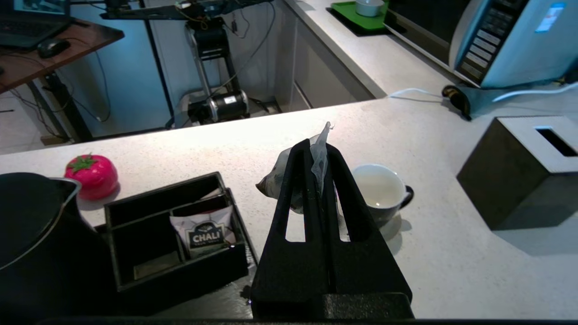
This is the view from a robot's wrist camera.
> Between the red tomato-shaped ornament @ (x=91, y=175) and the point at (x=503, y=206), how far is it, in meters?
Approximately 0.673 meters.
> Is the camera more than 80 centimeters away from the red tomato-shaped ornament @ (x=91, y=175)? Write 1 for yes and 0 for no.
0
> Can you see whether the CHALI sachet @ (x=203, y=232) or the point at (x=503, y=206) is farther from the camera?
The point at (x=503, y=206), I'd say.
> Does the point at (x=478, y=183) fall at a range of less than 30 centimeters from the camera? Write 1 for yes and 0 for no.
0
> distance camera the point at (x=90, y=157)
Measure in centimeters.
Around 49.3 centimeters.
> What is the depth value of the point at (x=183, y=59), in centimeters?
Looks like 163.4 centimeters.
